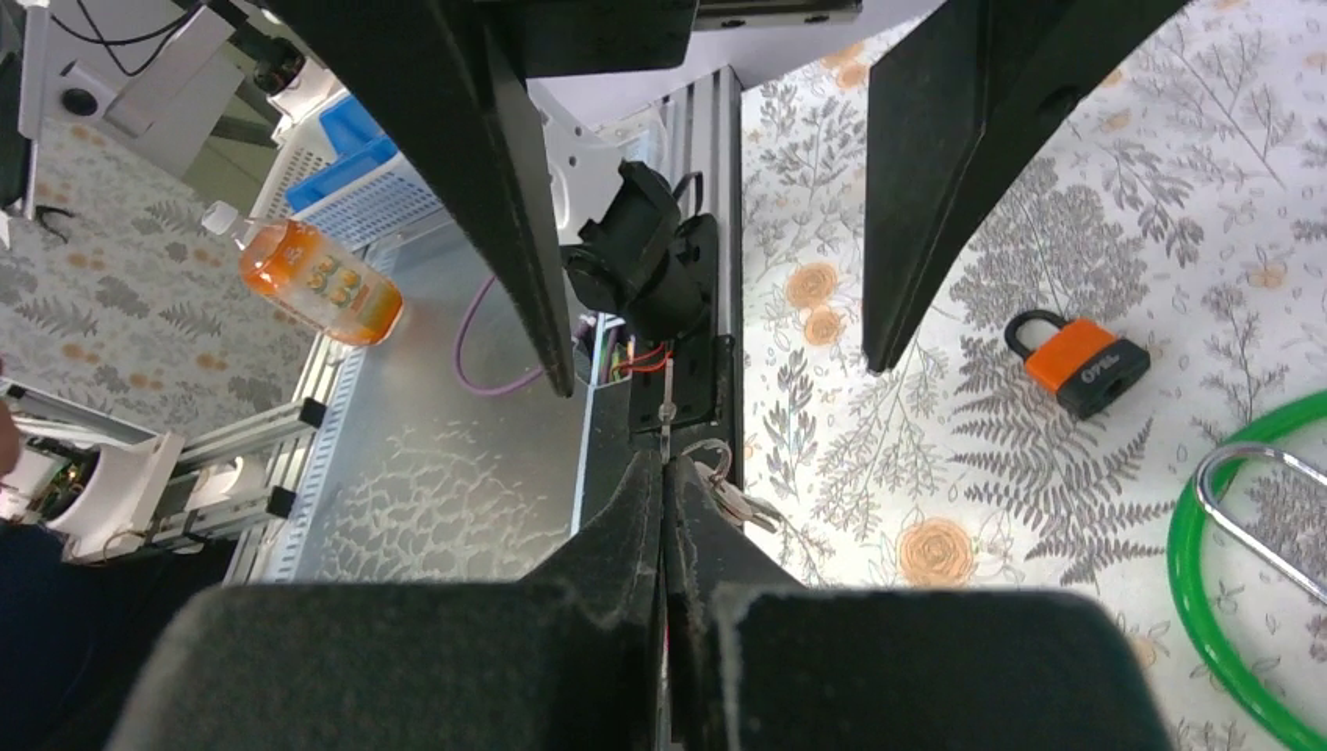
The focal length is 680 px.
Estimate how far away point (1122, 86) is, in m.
0.446
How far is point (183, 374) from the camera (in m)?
1.870
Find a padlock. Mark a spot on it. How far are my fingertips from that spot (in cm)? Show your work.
Where the fingertips would meet: pixel (666, 466), depth ≈ 14.9 cm
Padlock: pixel (1089, 363), depth ≈ 35.1 cm
Ahead = object depth - fingertip depth = 35.1 - 14.9 = 20.2 cm
Right of the fingertips ≈ 22.0 cm
Down from the fingertips ≈ -2.9 cm
Distance = √(ahead² + right² + down²) = √(20.2² + 22.0² + (-2.9)²) = 30.0 cm
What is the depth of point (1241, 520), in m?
0.308
